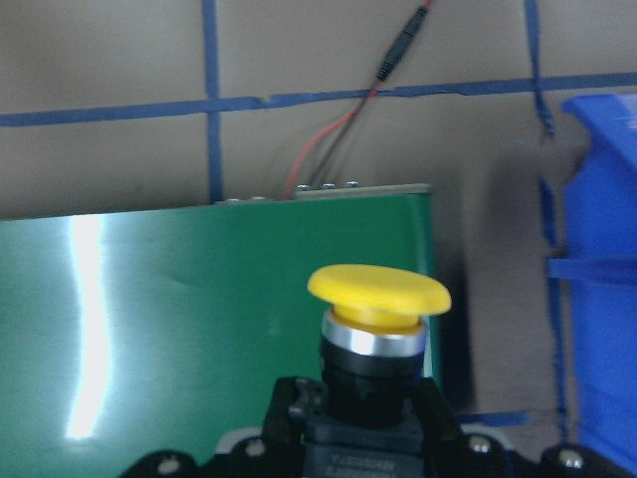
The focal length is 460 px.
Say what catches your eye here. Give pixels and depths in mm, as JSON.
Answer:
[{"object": "button", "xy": [378, 298], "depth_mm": 132}]

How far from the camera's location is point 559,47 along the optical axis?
340 millimetres

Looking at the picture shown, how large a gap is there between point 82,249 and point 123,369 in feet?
0.238

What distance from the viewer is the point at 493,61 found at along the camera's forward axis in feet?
1.114

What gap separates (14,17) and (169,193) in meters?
0.179

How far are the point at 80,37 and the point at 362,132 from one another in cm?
22.2

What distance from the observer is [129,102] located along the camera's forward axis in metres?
0.340

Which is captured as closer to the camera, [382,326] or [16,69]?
[382,326]

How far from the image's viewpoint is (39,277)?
264mm

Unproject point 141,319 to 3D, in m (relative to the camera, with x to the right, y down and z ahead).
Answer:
(-0.102, 0.046, 0.263)

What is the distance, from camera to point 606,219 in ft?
0.896

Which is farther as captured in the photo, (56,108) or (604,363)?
(56,108)

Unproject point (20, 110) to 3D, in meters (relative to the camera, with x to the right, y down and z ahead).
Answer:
(-0.222, -0.095, 0.341)

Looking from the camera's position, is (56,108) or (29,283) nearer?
(29,283)

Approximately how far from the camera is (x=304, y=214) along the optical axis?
0.264 metres

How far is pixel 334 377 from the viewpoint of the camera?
13.5cm

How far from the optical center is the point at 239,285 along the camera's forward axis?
0.263 m

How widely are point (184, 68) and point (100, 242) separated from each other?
151 mm
